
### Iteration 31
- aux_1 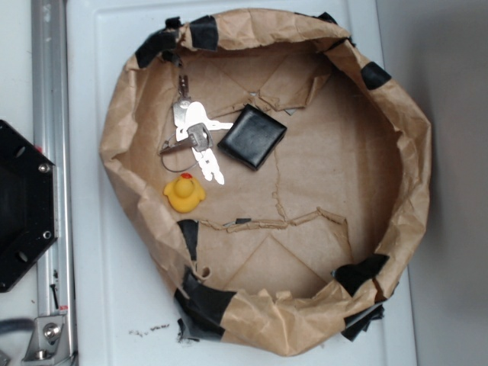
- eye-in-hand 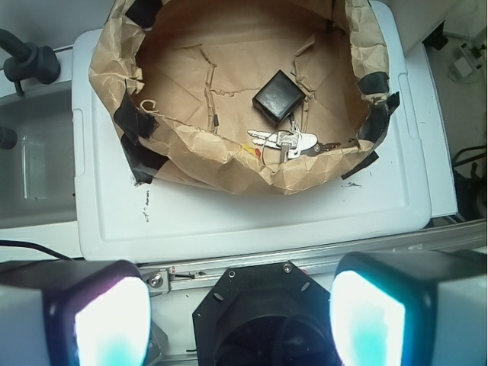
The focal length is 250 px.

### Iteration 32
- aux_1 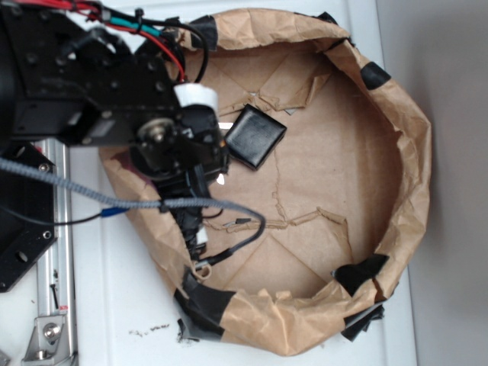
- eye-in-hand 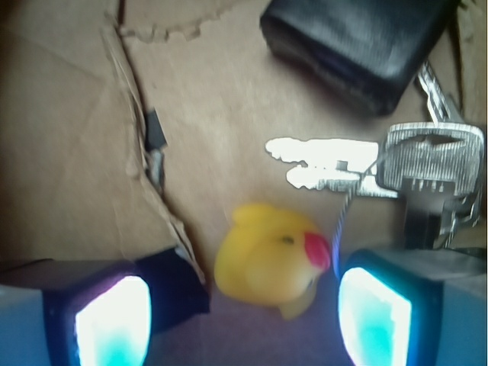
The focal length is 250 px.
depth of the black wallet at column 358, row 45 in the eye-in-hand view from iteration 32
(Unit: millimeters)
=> About 70 mm.
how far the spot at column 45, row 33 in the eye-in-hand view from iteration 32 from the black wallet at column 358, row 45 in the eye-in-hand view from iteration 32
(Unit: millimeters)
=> They're about 132 mm apart.
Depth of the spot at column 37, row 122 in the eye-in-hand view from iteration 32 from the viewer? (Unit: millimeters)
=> Depth: 109 mm.
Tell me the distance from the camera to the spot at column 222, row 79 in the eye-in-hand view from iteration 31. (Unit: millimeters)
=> About 312 mm.
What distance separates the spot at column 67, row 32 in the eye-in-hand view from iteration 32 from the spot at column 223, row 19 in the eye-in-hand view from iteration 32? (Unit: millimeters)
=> approx 71 mm
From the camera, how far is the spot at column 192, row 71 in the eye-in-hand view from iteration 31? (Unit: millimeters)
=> The depth is 313 mm.
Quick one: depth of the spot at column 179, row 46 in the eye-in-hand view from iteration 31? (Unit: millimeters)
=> Close to 313 mm.
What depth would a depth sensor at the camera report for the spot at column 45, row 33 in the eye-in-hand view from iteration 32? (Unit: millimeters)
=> It's about 106 mm away.
